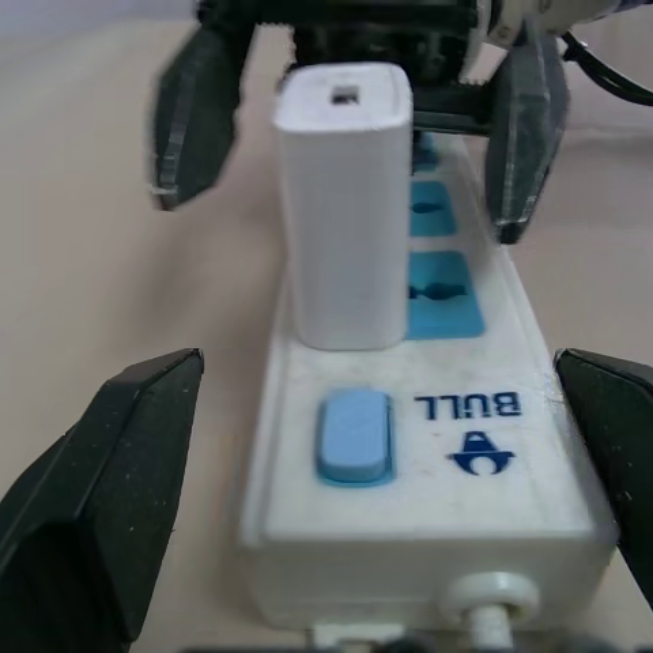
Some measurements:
Seen from the camera, does reaching the blue switch from its left put the hand between the power strip and the blue switch?
A: no
B: yes
Answer: A
Trimming a strip off just one side edge, which side, left or right, would you crop to cut out the power strip but keep the blue switch?
A: right
B: left
Answer: A
